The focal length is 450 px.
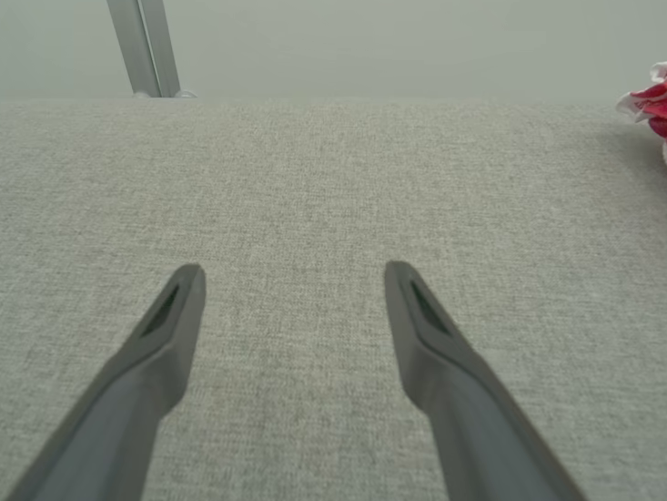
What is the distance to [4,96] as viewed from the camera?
2.054 feet

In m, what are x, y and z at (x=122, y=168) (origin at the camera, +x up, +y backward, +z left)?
(0.044, -0.226, 0.112)

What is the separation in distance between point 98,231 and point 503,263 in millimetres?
167

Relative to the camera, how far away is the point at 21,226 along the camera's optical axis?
186mm

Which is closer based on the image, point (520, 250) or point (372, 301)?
point (372, 301)

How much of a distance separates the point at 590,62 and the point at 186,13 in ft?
1.757

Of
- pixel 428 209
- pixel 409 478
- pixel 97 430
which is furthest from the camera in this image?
pixel 428 209

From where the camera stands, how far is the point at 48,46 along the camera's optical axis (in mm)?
585

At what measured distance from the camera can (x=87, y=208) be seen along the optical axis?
19.7 cm

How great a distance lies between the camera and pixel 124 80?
0.623 metres

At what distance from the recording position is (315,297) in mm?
164

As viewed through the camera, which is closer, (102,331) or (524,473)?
(524,473)

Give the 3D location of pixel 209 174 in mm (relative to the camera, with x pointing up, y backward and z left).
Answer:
(39, -225, 63)

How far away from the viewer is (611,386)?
0.475 ft

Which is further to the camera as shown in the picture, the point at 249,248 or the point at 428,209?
the point at 428,209

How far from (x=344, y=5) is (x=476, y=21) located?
168 mm

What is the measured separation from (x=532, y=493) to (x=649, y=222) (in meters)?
0.185

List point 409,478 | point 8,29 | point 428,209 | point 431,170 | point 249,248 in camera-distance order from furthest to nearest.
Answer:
point 8,29 → point 431,170 → point 428,209 → point 249,248 → point 409,478

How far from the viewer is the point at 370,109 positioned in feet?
1.005

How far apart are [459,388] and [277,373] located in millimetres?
75

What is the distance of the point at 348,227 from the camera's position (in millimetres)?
195

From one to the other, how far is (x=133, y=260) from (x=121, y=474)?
0.417 ft

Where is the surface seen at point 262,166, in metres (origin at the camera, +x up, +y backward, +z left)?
(0.044, -0.233, 0.037)
